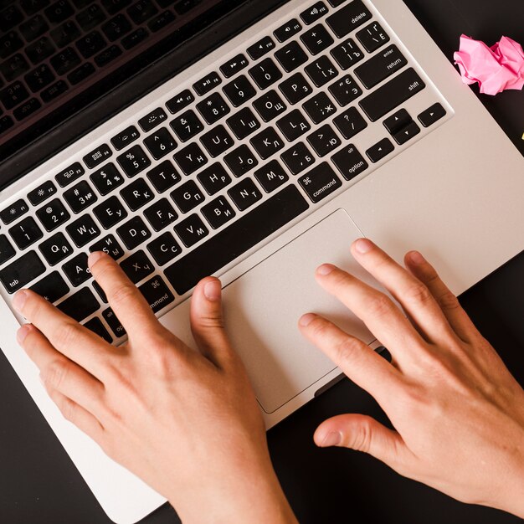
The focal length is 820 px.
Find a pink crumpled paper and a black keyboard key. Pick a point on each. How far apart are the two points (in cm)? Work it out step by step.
Pink crumpled paper: at (491, 64), depth ≈ 49.3 cm
Black keyboard key: at (236, 238), depth ≈ 47.1 cm
Offset across the image ≈ 18.5 cm
Depth offset = 49.3 − 47.1 = 2.2 cm
Straight-line distance = √(offset across the image² + depth offset²) = √(18.5² + 2.2²) = 18.6 cm
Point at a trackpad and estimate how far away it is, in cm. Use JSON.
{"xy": [284, 306], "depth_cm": 46.8}
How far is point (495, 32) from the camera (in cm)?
52.1
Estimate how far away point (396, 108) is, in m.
0.48
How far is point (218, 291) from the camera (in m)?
0.46
